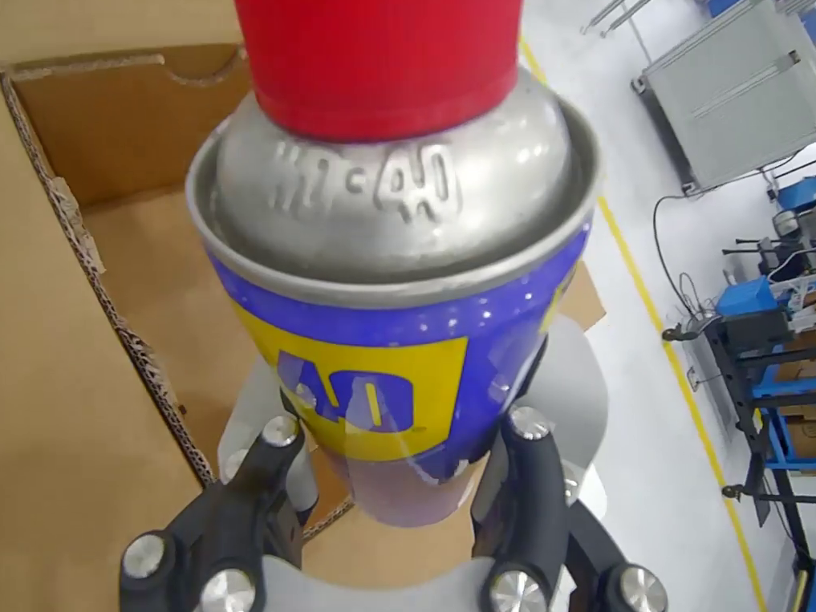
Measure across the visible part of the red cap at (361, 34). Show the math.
Real size ≈ 3.6 cm
Edge pixels: (243, 34), (518, 34)
Size in pixels = 518 - 243 = 275 px
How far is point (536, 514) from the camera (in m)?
0.069
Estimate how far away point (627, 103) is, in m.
2.558
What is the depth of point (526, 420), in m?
0.086
